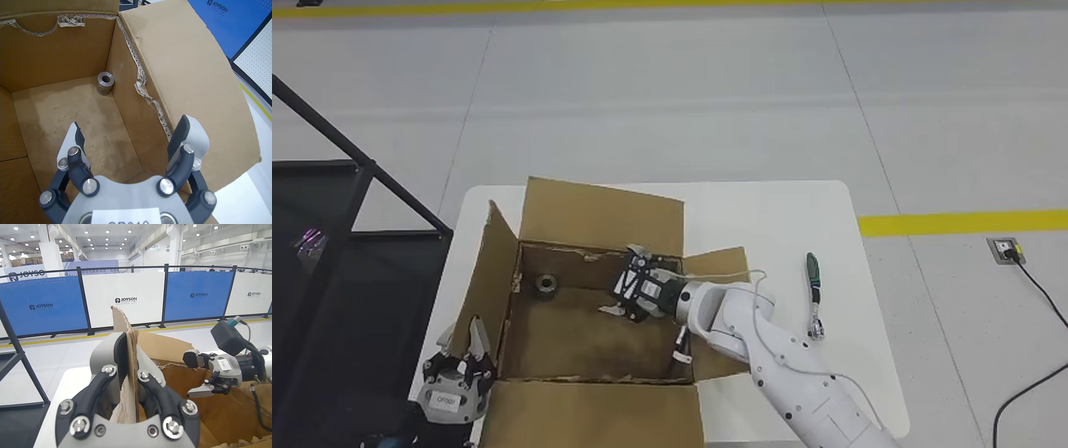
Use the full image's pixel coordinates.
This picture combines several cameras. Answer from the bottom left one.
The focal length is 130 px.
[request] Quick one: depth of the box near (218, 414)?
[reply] The box near (218, 414) lies at roughly 0.34 meters from the camera.
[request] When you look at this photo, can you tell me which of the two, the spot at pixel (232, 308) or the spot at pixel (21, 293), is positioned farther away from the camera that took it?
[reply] In terms of distance to the camera, between the spot at pixel (232, 308) and the spot at pixel (21, 293) the larger belongs to the spot at pixel (232, 308).
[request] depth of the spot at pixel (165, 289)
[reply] The distance from the camera to the spot at pixel (165, 289) is 2.41 meters.
